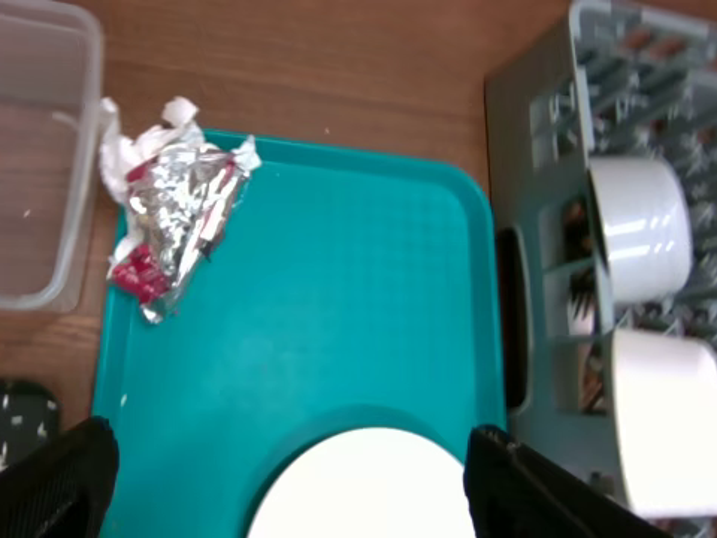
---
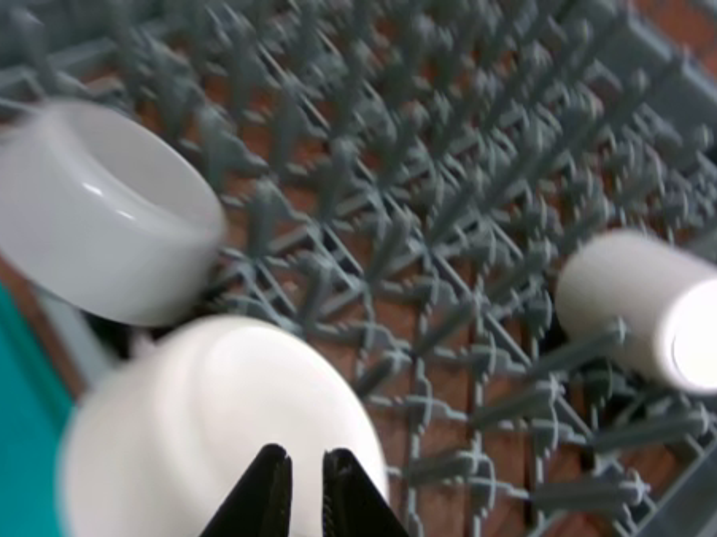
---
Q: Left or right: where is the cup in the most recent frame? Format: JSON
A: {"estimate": "left"}
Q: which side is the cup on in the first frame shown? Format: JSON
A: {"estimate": "right"}
